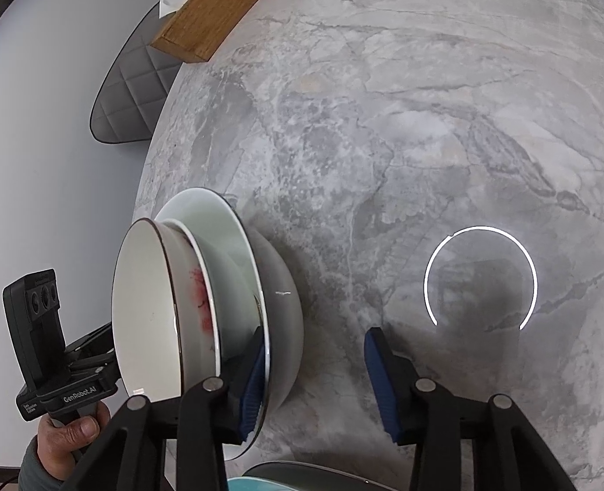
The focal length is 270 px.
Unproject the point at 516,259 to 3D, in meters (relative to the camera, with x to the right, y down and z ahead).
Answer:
(0.096, 0.004, 0.092)

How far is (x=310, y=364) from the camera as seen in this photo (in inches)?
5.87

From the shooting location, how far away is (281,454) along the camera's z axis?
15.2 centimetres

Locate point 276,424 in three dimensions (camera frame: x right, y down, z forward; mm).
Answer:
(-20, 124, 158)

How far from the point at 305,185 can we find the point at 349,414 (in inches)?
5.58

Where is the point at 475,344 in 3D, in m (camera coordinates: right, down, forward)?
(0.080, 0.044, 0.098)

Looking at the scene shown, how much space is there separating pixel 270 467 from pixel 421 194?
0.17m

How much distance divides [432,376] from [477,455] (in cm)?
6.5

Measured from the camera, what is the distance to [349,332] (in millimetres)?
137

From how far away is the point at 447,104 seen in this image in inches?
4.72

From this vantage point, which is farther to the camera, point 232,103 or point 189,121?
point 189,121

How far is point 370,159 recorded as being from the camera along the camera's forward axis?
14.4cm

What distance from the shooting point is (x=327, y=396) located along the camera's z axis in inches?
5.47

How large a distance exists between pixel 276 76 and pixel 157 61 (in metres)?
0.63

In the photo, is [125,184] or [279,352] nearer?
[279,352]

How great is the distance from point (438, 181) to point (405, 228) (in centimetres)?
3.0

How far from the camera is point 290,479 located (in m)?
0.10

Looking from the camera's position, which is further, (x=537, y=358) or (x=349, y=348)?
(x=349, y=348)

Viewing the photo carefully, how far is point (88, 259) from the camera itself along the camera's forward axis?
0.63 meters

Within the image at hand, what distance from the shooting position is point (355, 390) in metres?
0.13

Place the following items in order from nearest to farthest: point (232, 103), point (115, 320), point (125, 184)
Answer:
point (115, 320) → point (232, 103) → point (125, 184)

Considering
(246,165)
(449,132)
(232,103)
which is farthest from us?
(232,103)

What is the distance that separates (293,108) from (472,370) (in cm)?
20.7
